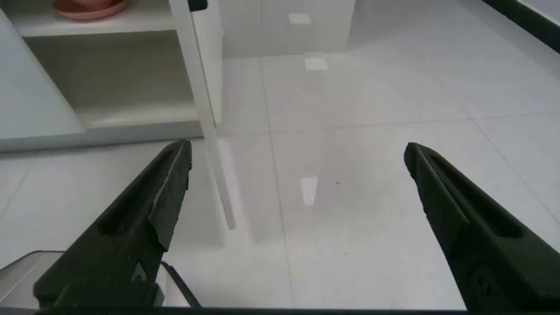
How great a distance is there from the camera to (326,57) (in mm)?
1354

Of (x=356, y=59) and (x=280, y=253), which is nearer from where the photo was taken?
(x=280, y=253)

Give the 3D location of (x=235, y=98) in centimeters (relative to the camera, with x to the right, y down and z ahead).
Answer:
(-16.5, -23.5, 115.2)

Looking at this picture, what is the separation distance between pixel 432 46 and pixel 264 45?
849mm

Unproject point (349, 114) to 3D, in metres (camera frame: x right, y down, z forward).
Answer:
(0.280, -0.165, 1.107)

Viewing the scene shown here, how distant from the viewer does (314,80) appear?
123.8 cm

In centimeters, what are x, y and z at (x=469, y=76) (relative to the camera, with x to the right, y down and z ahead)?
(87.0, -36.3, 128.3)

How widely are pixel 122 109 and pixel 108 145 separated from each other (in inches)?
6.55

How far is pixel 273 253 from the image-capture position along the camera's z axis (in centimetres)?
75.2

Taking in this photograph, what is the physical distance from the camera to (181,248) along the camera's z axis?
755mm

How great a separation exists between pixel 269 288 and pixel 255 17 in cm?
107.5

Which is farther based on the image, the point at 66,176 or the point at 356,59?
the point at 356,59

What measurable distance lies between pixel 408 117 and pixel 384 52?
470mm

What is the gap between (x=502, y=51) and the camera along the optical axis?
1418 millimetres

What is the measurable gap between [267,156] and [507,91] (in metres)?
1.092

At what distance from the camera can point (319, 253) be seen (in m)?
0.754

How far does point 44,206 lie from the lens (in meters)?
0.831

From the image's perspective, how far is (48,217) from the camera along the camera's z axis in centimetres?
81.0

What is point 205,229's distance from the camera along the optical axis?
0.792 m

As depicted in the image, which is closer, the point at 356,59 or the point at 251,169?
the point at 251,169

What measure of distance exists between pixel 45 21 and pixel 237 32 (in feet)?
2.430
